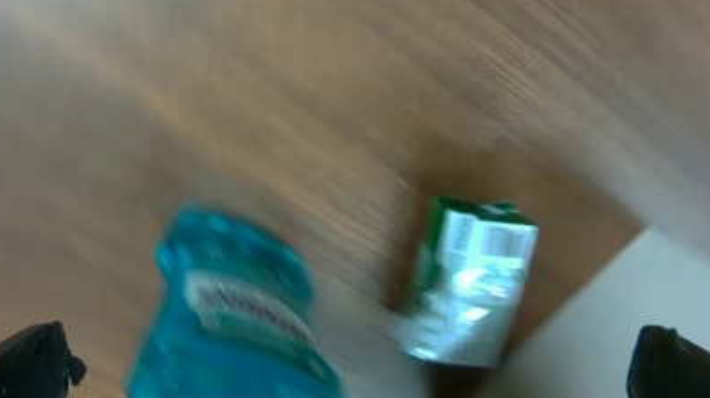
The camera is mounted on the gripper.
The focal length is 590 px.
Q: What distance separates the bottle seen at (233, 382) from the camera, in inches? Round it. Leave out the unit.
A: 7
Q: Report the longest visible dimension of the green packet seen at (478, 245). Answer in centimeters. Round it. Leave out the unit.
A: 9
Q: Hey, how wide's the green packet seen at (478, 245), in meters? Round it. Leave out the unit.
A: 0.06
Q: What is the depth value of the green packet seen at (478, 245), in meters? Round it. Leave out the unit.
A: 0.30
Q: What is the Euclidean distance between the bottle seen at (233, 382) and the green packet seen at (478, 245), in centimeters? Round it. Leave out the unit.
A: 16
